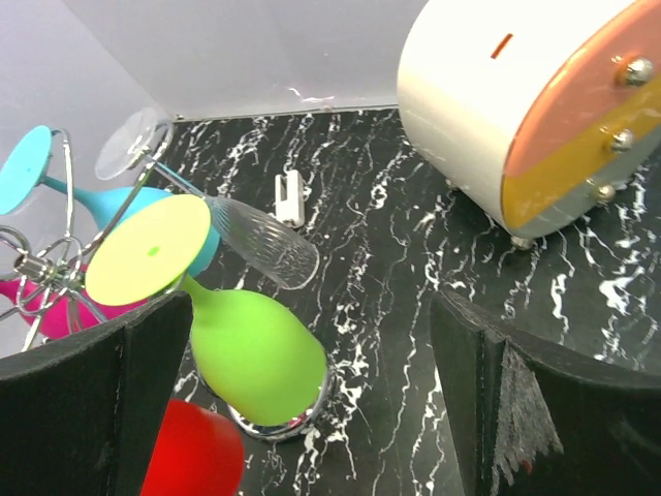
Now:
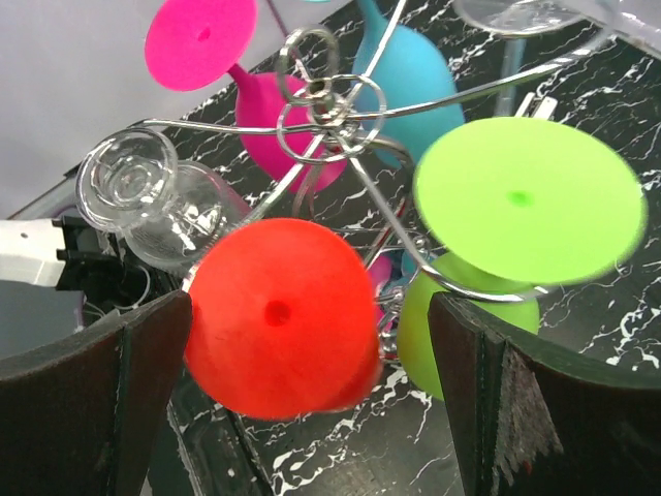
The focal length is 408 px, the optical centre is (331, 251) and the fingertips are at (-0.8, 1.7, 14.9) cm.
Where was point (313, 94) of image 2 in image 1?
[18, 267]
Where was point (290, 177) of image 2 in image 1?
[36, 328]
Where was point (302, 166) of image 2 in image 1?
[41, 316]
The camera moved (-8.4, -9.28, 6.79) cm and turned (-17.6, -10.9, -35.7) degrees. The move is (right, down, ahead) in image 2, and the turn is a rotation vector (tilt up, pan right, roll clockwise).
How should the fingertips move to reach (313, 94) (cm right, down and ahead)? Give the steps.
Match in image 1: (18, 267)
Lens distortion: small
Corrected for the turn = (18, 267) rotated by (17.6, 10.9, 35.7) degrees = (183, -12)
Disparity in x = 183 - 313 = -130 px
Pixels from centre = 183 - 331 = -148 px
Depth = (focal length * move right - pixels from centre * move ahead) / disparity = (408 * (-8.4) - (-148) * 6.79) / (-130) = (-3427.2 - (-1004.92)) / (-130) = -2422.28 / (-130) = 18.6 cm
Right of the camera = (x - centre x) * depth / focal length = (313 - 331) * 18.6 / 408 = -0.8 cm
Down from the camera = (y - centre y) * depth / focal length = (94 - 251) * 18.6 / 408 = -7.2 cm
From the fingertips = (right, down, depth) - fingertips = (-0.8, -7.2, 18.6) - (-0.8, 1.7, 14.9) = (0.0, -8.9, 3.7) cm
If I closed now, would that point be between the fingertips? no
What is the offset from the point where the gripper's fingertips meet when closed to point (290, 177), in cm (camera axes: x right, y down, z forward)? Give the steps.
Match in image 1: (36, 328)
Lens distortion: small
Corrected for the turn = (36, 328) rotated by (17.6, 10.9, 35.7) degrees = (172, 54)
Disparity in y = 54 - 177 = -123 px
Pixels from centre = 54 - 251 = -197 px
Depth = (focal length * move down - pixels from centre * move ahead) / disparity = (408 * (-9.28) - (-197) * 6.79) / (-123) = (-3786.24 - (-1337.63)) / (-123) = -2448.61 / (-123) = 19.9 cm
Right of the camera = (x - centre x) * depth / focal length = (290 - 331) * 19.9 / 408 = -2.0 cm
Down from the camera = (y - centre y) * depth / focal length = (177 - 251) * 19.9 / 408 = -3.6 cm
From the fingertips = (right, down, depth) - fingertips = (-2.0, -3.6, 19.9) - (-0.8, 1.7, 14.9) = (-1.2, -5.3, 5.0) cm
If I closed now, would that point be between the fingertips? no
